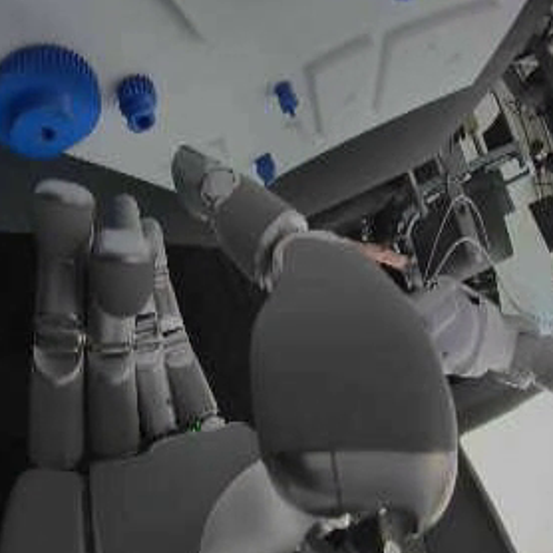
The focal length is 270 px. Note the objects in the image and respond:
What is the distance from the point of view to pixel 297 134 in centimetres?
26.5

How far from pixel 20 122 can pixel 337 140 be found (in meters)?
0.316

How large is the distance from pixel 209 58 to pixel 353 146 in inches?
11.51

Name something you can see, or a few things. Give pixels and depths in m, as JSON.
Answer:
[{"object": "small gear", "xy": [136, 98], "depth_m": 0.113}, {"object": "blue toothed gear wheel", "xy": [42, 98], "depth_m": 0.074}]

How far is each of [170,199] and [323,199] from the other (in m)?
0.441

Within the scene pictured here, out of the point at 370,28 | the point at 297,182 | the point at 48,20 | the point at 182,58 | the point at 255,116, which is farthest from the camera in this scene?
the point at 297,182

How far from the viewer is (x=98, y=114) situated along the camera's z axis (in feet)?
0.351

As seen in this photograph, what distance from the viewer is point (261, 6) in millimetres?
111

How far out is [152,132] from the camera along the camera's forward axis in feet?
0.544

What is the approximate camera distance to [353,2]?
0.127 metres

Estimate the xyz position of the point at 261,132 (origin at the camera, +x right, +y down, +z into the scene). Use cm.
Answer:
(-1.1, -10.7, 23.4)

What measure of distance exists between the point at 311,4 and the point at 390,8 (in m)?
0.063

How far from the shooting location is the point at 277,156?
29.7 centimetres

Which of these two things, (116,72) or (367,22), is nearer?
(116,72)

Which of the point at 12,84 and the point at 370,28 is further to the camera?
the point at 370,28

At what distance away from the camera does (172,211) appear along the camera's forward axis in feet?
1.088

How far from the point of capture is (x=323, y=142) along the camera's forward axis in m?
0.309

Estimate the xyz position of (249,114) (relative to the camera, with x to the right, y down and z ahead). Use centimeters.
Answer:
(-1.9, -10.5, 20.0)
